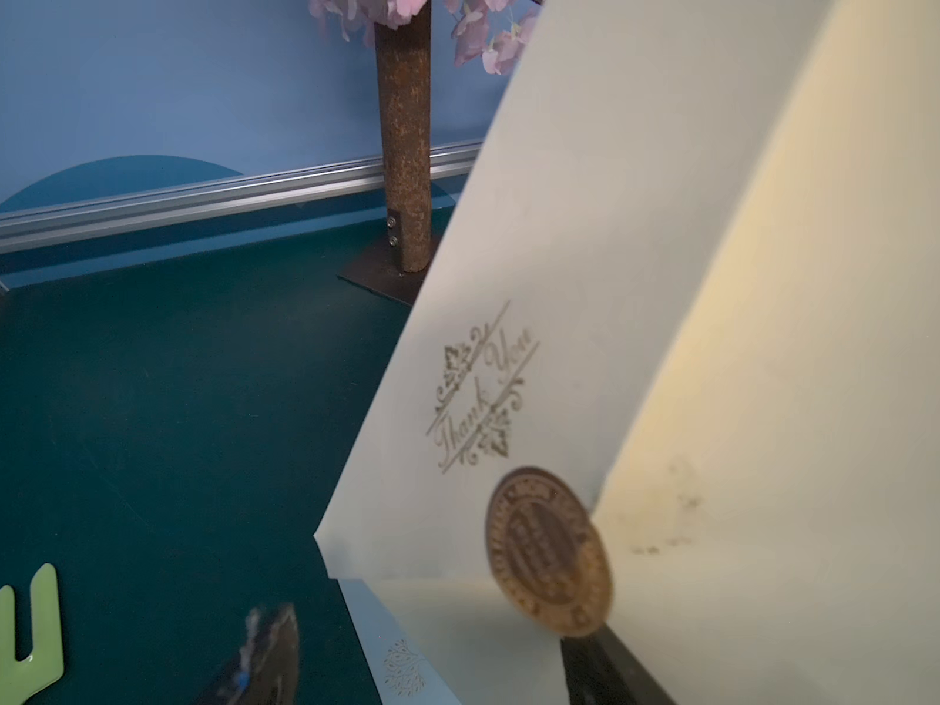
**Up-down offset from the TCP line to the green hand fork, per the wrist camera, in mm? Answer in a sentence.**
The up/down move of the end effector in its own frame that lines it up with the green hand fork is 188 mm down.

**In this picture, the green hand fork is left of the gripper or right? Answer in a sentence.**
The side of the gripper that the green hand fork is on is the left.

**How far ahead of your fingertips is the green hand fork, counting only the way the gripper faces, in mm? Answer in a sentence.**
Moving straight along its axis, the tool tip reaches the level of the green hand fork after 85 mm.

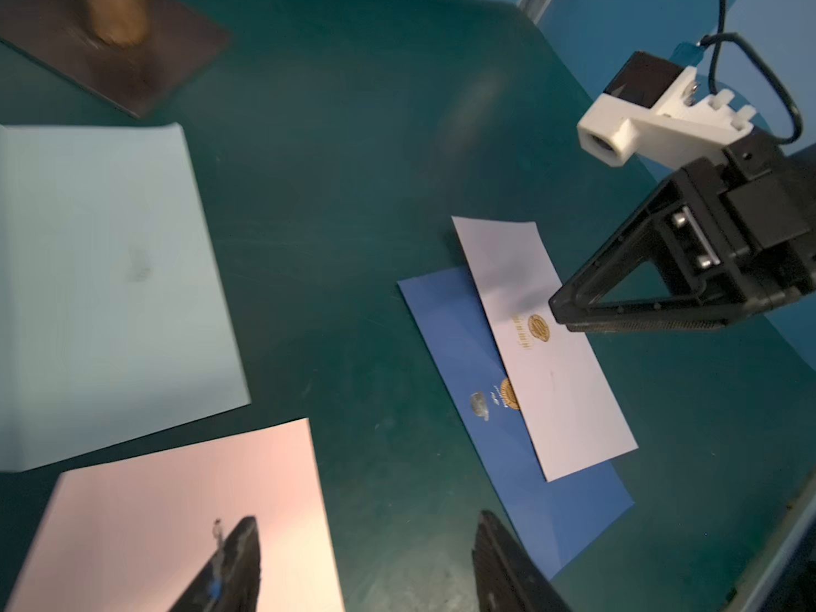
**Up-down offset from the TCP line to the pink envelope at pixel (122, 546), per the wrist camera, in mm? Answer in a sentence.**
The up/down move of the end effector in its own frame that lines it up with the pink envelope is 90 mm down.

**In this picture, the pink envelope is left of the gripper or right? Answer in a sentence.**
The side of the gripper that the pink envelope is on is the left.

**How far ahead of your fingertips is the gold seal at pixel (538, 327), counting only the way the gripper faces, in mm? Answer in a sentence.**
Moving straight along its axis, the tool tip reaches the level of the gold seal at pixel (538, 327) after 221 mm.

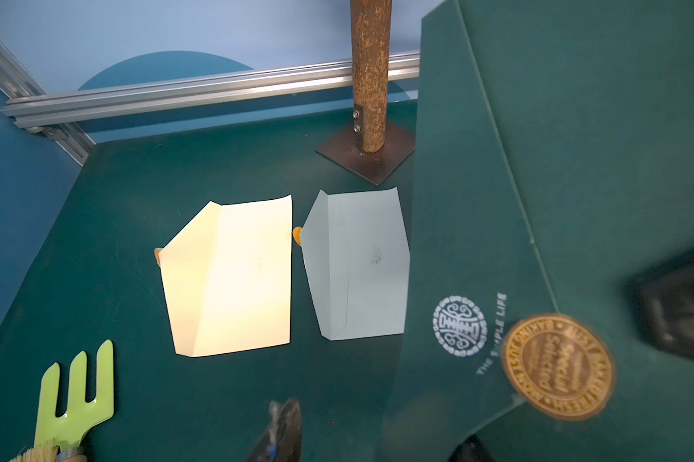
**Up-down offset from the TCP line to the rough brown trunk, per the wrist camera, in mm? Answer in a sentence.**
The up/down move of the end effector in its own frame that lines it up with the rough brown trunk is 115 mm up.

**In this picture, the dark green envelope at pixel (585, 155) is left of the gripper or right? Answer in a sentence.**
The side of the gripper that the dark green envelope at pixel (585, 155) is on is the right.

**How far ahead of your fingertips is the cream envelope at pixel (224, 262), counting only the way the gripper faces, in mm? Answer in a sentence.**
Moving straight along its axis, the tool tip reaches the level of the cream envelope at pixel (224, 262) after 253 mm.

